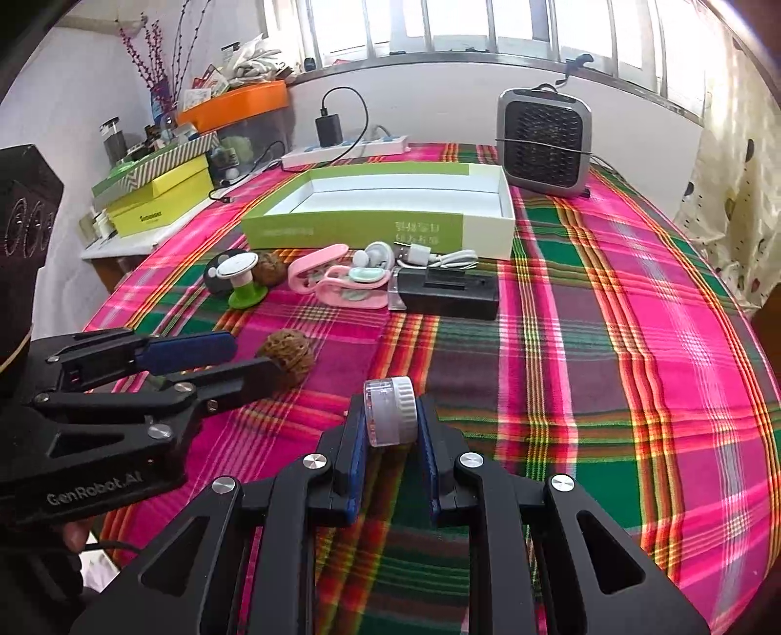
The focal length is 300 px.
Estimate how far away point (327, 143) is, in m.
0.509
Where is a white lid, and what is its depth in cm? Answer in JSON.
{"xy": [237, 265], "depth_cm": 19.2}
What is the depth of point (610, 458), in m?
0.100
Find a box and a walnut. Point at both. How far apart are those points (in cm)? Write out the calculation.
Box: at (394, 197), depth ≈ 31.5 cm
Walnut: at (286, 347), depth ≈ 14.1 cm
Difference in the image plane ≈ 16.6 cm
Depth difference = 31.5 − 14.1 = 17.4 cm
Total distance = √(difference in the image plane² + depth difference²) = √(16.6² + 17.4²) = 24.0 cm
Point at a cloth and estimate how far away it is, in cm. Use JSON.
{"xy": [619, 369], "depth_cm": 13.3}
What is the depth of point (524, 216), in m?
0.265
